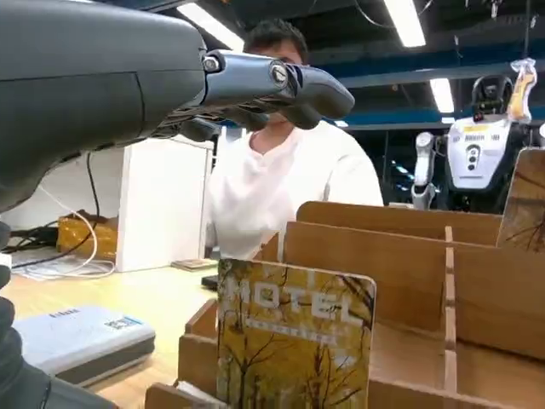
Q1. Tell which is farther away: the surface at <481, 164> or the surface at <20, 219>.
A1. the surface at <481, 164>

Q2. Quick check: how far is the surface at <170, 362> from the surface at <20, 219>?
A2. 682 millimeters

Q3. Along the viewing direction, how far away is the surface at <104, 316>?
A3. 295 millimeters

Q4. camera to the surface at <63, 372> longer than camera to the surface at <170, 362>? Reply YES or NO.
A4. NO

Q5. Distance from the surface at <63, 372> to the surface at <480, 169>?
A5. 1851 millimeters

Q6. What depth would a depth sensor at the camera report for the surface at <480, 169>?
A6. 1698 millimeters

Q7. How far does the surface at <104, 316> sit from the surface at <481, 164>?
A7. 1797 millimeters

